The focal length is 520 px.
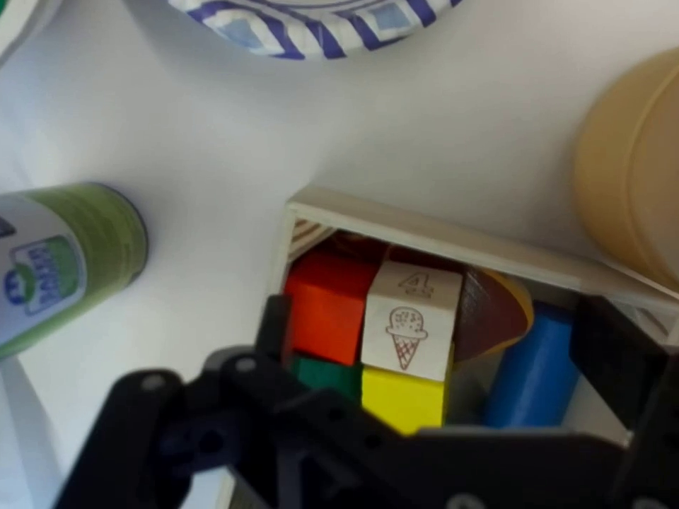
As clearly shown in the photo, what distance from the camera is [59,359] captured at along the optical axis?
0.770 ft

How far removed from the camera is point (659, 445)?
0.084m

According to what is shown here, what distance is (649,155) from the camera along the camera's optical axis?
165 millimetres

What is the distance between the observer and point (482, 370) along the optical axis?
0.749 ft

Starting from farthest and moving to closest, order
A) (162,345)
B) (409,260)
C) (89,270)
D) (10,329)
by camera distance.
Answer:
1. (162,345)
2. (409,260)
3. (89,270)
4. (10,329)

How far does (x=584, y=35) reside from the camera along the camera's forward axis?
0.656 ft

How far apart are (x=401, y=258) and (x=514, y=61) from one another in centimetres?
8.8

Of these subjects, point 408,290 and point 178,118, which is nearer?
point 408,290

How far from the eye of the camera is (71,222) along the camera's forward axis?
0.168 meters

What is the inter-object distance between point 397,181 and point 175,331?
118 mm

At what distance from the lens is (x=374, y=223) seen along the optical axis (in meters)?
0.168

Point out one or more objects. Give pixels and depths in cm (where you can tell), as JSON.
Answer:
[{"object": "light wooden box", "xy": [436, 230]}, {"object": "yellow block", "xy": [403, 400], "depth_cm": 18.6}, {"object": "red block", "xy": [326, 305], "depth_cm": 18.1}, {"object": "white block", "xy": [407, 319], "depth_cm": 17.6}]

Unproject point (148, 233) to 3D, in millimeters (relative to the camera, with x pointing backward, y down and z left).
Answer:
(-221, -9, 82)

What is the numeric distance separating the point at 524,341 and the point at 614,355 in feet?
0.231

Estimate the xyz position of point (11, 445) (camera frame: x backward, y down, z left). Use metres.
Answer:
(-0.226, 0.084, 0.144)

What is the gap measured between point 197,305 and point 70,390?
0.074 meters

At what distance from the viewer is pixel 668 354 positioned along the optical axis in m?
0.123

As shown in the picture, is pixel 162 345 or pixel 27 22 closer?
pixel 27 22
